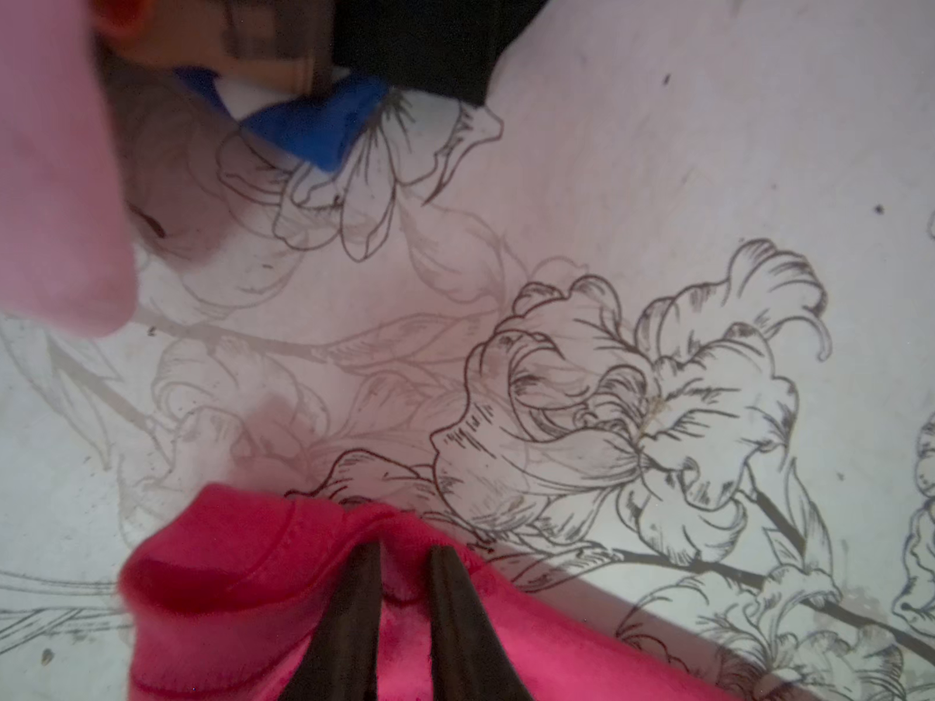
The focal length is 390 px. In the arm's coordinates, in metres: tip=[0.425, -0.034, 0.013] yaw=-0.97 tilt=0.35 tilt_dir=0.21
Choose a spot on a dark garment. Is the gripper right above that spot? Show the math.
Dark garment: at (430, 45)
Where the gripper would land: (409, 566)
Gap right in the picture ≈ 0.003 m
Gap up in the picture ≈ 0.101 m
Picture right, in the arm's axes = (cos(yaw), sin(yaw)) = (cos(-0.97), sin(-0.97)) = (0.565, -0.825)
Picture up, in the arm's axes = (-sin(yaw), cos(yaw)) = (0.825, 0.565)
Move = gap right * picture right + gap up * picture up = 0.003 * (0.565, -0.825) + 0.101 * (0.825, 0.565) = (0.085, 0.055) m
Target = tip + move = (0.425, -0.034) + (0.085, 0.055) = (0.510, 0.021) m
Length of the move = sqrt(0.085^2 + 0.055^2) = 0.101 m
Lined up (within 0.02 m)? 0.101 >= 0.02, so no
